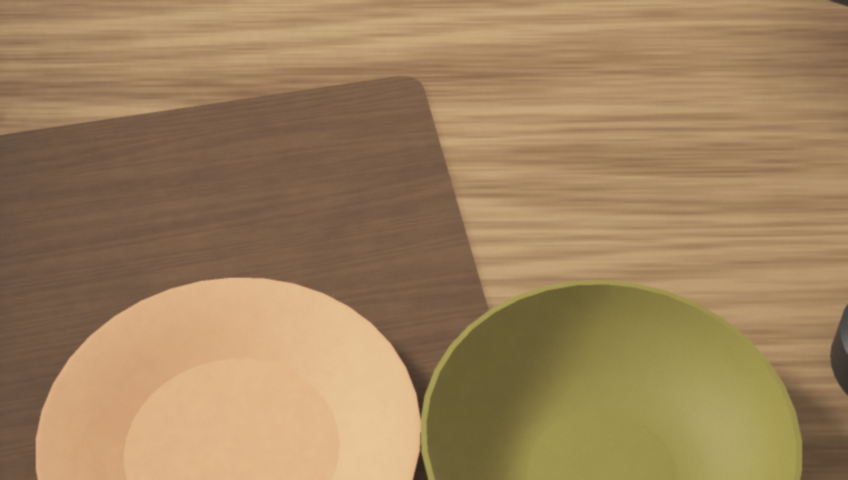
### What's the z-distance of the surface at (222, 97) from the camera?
102.9 cm

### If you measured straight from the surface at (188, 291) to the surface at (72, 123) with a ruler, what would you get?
17.5 cm

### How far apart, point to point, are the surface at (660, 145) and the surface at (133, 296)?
33.7 cm

